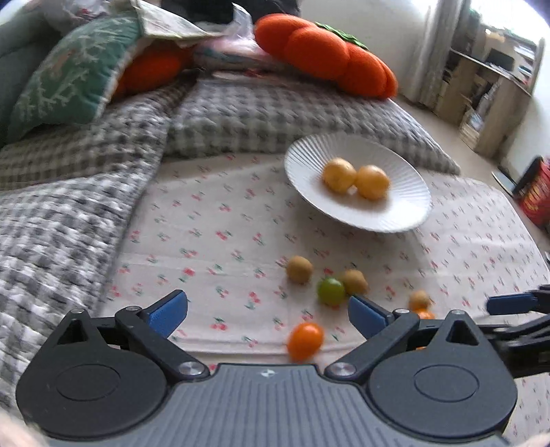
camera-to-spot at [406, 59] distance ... 1668 mm.
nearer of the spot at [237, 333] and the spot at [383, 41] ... The spot at [237, 333].
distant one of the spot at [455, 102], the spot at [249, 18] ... The spot at [455, 102].
